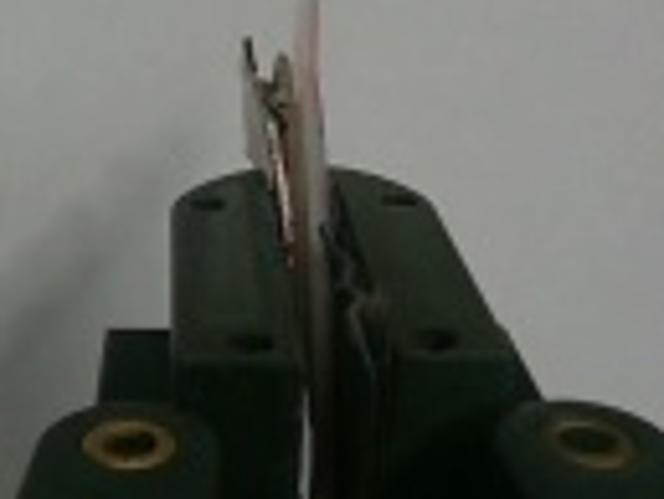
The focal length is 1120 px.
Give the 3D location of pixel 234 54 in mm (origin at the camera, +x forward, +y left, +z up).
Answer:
(174, 16, 31)

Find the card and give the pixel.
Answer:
[306,90]

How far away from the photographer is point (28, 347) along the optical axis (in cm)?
14.2

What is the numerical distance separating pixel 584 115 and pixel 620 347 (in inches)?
1.60

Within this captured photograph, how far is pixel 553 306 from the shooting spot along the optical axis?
0.169 m

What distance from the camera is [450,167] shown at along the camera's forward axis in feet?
0.575

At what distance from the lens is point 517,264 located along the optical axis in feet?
0.558

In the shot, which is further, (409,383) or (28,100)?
(28,100)

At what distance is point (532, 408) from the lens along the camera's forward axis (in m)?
0.080

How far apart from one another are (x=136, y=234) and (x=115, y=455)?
0.085m

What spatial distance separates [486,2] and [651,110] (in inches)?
1.28

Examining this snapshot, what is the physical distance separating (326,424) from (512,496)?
0.021 metres

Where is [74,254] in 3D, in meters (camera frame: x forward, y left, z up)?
(0.151, 0.036, -0.001)

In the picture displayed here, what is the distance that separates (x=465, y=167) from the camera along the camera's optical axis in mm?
176

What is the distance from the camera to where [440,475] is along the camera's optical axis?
0.081 metres

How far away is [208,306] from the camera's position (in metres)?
0.084
